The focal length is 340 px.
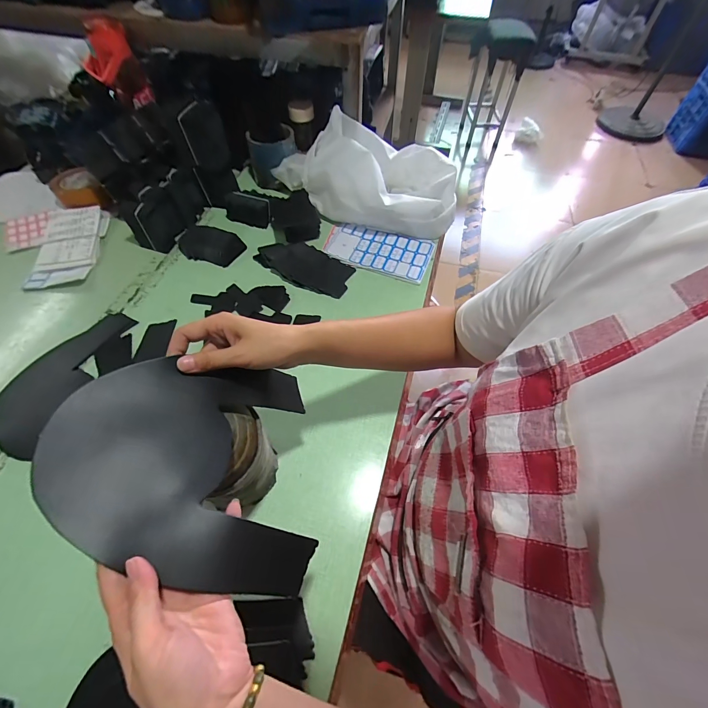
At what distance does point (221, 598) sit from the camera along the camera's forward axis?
0.259 metres

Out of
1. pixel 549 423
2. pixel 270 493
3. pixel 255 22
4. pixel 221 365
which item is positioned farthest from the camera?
pixel 255 22

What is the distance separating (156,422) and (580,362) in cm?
33.3

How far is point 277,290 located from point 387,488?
39.9 centimetres

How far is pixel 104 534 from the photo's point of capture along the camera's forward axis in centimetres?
24.7

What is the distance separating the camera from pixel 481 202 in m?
2.145

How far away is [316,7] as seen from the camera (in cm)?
60.7

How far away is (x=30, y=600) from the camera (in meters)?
0.397

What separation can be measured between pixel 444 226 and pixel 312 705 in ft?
2.411

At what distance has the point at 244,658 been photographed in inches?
9.25

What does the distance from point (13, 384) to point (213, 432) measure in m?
0.467

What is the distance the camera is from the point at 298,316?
617 millimetres

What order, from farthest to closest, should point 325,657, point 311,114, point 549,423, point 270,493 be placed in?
point 311,114
point 270,493
point 325,657
point 549,423

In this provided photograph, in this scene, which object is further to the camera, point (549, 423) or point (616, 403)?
point (549, 423)

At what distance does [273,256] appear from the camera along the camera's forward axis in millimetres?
670

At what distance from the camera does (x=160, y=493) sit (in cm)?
27.6

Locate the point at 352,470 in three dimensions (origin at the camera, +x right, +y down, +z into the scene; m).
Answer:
(-0.002, 0.164, 0.476)

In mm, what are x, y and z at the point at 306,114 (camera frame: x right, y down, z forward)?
(-107, -545, 774)

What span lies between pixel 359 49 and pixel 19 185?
0.817 m

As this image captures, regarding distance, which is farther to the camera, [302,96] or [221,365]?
[302,96]

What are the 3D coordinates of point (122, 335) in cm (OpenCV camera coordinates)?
(-40.1, -3.2, 58.8)

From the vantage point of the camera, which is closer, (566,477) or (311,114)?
(566,477)

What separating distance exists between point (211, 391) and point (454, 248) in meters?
1.878
